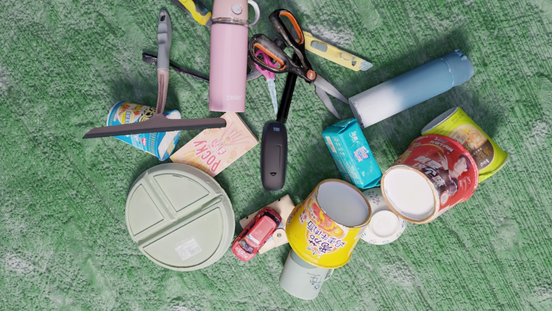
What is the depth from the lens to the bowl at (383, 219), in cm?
76.7
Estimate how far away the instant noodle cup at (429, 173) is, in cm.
68.0
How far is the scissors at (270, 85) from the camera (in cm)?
72.9
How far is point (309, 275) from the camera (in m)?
0.741
